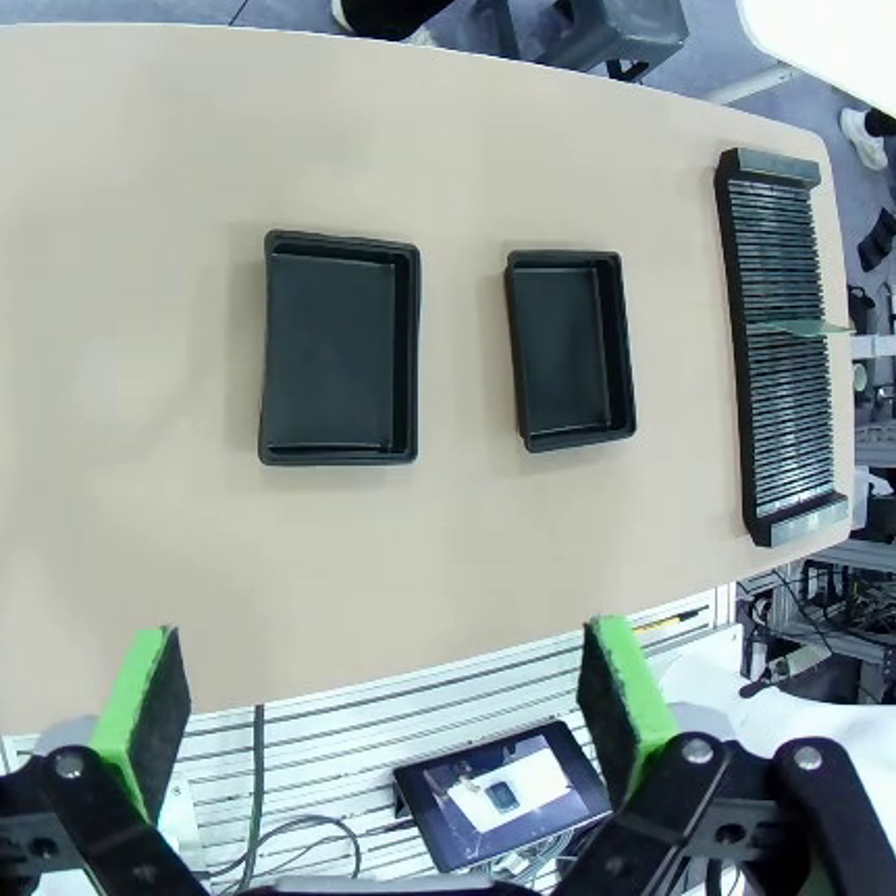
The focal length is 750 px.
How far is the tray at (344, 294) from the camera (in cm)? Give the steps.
Real size ~ 12.9 cm
Edges: (266, 347), (416, 350)
Apparent size = sqrt((416 - 266)**2 + (350 - 347)**2) = 150 px
Depth = focal length * real size / apparent size = 750 * 12.9 / 150 = 64.5 cm
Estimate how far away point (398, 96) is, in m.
0.66
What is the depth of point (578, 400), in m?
0.74
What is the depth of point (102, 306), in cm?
56.6
